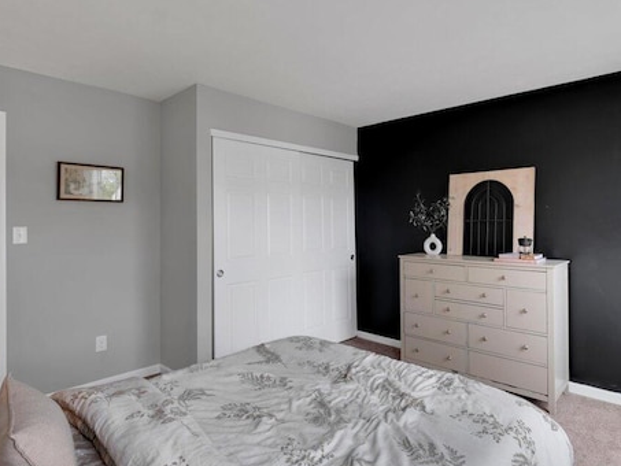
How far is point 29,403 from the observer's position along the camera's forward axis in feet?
3.96

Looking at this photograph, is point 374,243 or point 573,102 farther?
point 374,243

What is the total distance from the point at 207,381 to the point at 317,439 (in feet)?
2.24

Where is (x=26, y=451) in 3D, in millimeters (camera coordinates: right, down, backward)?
(-646, 504, -1000)

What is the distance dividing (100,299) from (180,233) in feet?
2.59

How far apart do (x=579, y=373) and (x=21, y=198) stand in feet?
14.1

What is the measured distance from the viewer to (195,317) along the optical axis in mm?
3129

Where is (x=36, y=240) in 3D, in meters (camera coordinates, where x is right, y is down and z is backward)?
(-1.94, 0.05, -3.06)

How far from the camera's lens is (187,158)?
3209 mm

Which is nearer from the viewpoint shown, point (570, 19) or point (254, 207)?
point (570, 19)

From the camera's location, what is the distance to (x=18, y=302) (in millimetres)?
2987

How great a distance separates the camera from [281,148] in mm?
3650

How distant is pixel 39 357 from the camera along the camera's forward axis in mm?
3066

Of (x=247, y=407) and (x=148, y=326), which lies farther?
(x=148, y=326)

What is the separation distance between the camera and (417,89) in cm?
305

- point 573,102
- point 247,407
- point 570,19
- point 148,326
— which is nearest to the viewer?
point 247,407

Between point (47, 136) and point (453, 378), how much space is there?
321 centimetres

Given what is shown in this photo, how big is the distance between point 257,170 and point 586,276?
2805 millimetres

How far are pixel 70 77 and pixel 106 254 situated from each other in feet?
4.44

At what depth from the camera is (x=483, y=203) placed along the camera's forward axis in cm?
328

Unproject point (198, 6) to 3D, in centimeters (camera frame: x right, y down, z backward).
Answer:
(-55, -114, -199)

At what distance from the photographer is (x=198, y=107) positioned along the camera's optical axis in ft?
10.1

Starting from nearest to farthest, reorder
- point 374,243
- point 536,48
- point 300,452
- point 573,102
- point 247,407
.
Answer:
1. point 300,452
2. point 247,407
3. point 536,48
4. point 573,102
5. point 374,243
